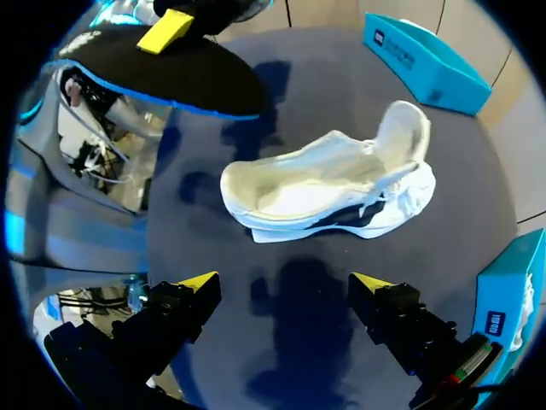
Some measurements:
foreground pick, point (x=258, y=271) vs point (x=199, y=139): point (x=258, y=271)
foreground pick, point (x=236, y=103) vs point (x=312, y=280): point (x=236, y=103)
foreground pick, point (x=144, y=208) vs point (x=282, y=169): point (x=282, y=169)
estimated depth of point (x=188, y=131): 33.1 cm
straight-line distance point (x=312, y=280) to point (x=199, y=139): 33.4 cm
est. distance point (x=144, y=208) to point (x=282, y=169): 95.4 cm
